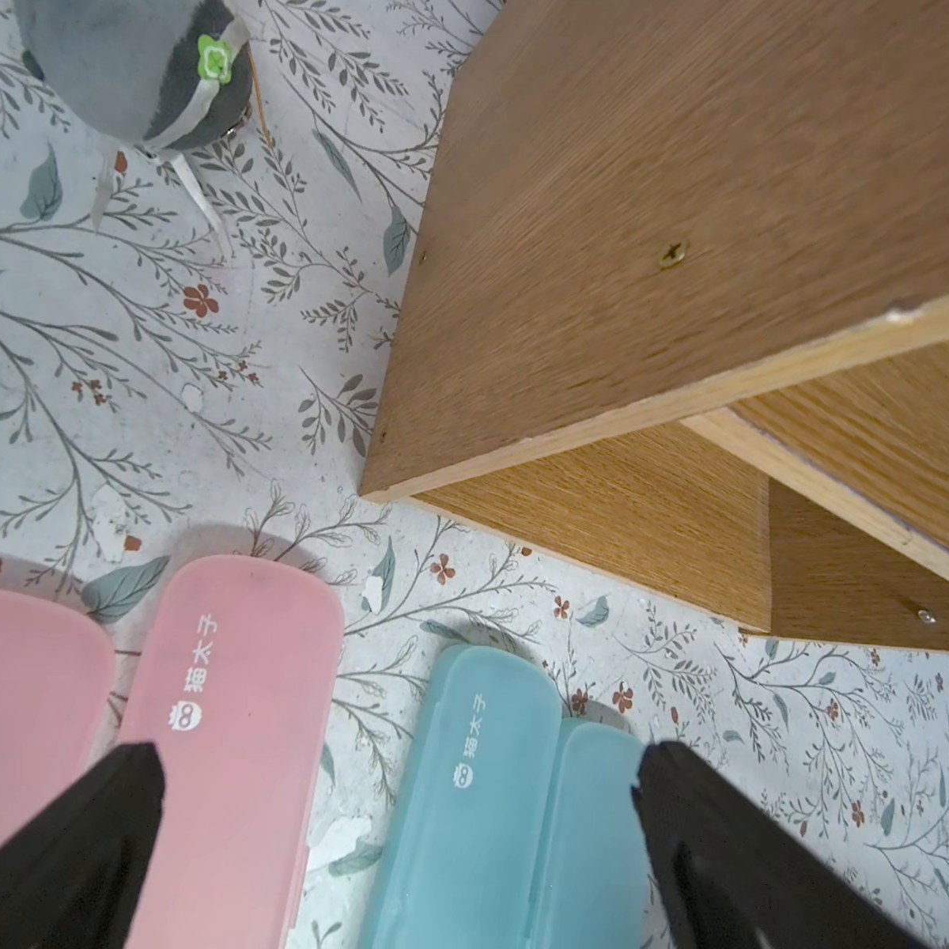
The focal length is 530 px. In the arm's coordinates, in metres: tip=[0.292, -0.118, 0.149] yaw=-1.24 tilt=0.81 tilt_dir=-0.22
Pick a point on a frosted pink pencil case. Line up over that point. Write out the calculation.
Frosted pink pencil case: pixel (232, 690)
Going straight down, the gripper lands at: (258, 674)
Error right in the picture ~ -0.010 m
Error up in the picture ~ -0.004 m
Picture right, in the arm's axes = (cos(yaw), sin(yaw)) = (cos(-1.24), sin(-1.24)) = (0.325, -0.946)
Picture up, in the arm's axes = (-sin(yaw), cos(yaw)) = (0.946, 0.325)
Move = error right * picture right + error up * picture up = -0.010 * (0.325, -0.946) + (-0.004) * (0.946, 0.325) = (-0.007, 0.008) m
Target = tip + move = (0.292, -0.118) + (-0.007, 0.008) = (0.285, -0.110) m
Distance to move = sqrt((-0.007)**2 + 0.008**2) = 0.011 m
Lined up before the move (within 0.02 m)? 0.011 < 0.02, so yes
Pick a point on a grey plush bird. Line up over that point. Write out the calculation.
Grey plush bird: pixel (147, 67)
Going straight down, the gripper lands at: (258, 674)
Error right in the picture ~ -0.055 m
Error up in the picture ~ 0.196 m
Picture right, in the arm's axes = (cos(yaw), sin(yaw)) = (cos(-1.24), sin(-1.24)) = (0.325, -0.946)
Picture up, in the arm's axes = (-sin(yaw), cos(yaw)) = (0.946, 0.325)
Move = error right * picture right + error up * picture up = -0.055 * (0.325, -0.946) + 0.196 * (0.946, 0.325) = (0.168, 0.116) m
Target = tip + move = (0.292, -0.118) + (0.168, 0.116) = (0.460, -0.002) m
Distance to move = sqrt(0.168**2 + 0.116**2) = 0.204 m
Lined up before the move (within 0.02 m)? 0.204 >= 0.02, so no
